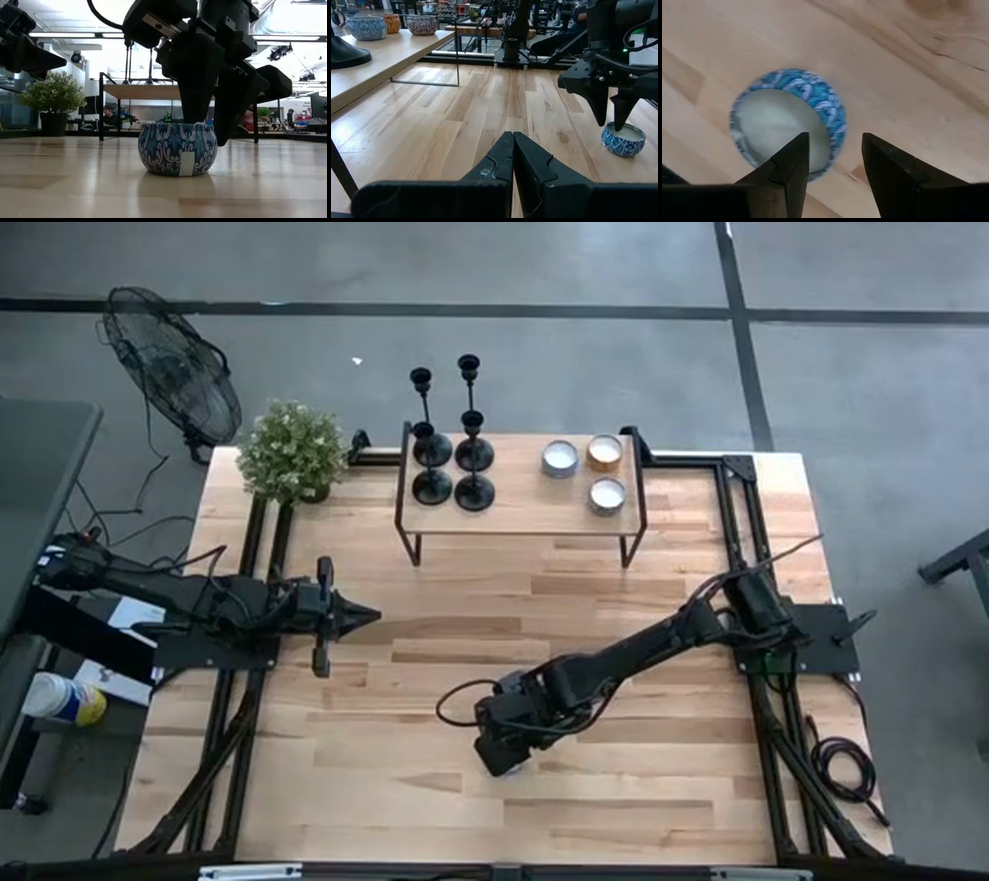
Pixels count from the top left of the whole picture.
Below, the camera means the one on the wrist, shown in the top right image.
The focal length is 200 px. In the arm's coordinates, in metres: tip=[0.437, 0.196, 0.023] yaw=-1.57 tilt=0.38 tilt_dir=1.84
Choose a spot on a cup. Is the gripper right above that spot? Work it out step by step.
Cup: pixel (788, 122)
Spot straight below the gripper: (839, 139)
Error right in the picture ≈ -0.023 m
Error up in the picture ≈ 0.013 m
Picture right, in the arm's axes = (cos(yaw), sin(yaw)) = (cos(-1.57), sin(-1.57)) = (0.001, -1.000)
Picture up, in the arm's axes = (-sin(yaw), cos(yaw)) = (1.000, 0.001)
Move = error right · picture right + error up · picture up = -0.023 · (0.001, -1.000) + 0.013 · (1.000, 0.001) = (0.013, 0.023) m
New position = tip + move = (0.437, 0.196) + (0.013, 0.023) = (0.450, 0.219) m
Length of the move = √(0.013² + 0.023²) = 0.026 m
Lined up (within 0.02 m)? 0.026 ≥ 0.02, so no
